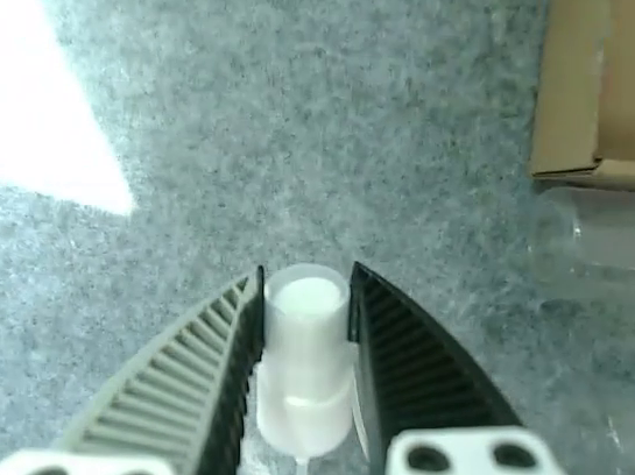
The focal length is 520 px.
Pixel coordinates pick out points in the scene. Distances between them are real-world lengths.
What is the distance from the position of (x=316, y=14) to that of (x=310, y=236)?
105mm

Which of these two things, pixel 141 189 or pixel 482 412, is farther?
pixel 141 189

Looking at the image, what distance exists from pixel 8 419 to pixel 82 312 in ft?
0.191

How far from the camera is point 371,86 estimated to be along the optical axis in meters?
0.244

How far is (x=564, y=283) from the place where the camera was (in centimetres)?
22.2

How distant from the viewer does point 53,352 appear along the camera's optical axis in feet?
0.781

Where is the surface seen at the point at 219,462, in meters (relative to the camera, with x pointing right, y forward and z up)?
(-0.016, 0.088, -0.037)

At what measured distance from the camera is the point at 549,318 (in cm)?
22.3

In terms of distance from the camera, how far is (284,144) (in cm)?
24.1

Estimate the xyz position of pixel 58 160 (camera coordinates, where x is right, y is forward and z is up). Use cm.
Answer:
(-11.9, 24.3, 3.6)

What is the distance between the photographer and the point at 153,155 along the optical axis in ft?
0.793

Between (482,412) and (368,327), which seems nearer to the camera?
(482,412)

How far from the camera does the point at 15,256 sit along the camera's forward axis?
240 millimetres

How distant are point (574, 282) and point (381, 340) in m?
0.146

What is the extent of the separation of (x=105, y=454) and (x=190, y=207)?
0.545 feet

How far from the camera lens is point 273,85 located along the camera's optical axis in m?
0.244

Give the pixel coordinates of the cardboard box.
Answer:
(609,55)

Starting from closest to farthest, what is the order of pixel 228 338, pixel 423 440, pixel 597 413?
pixel 423 440 → pixel 228 338 → pixel 597 413
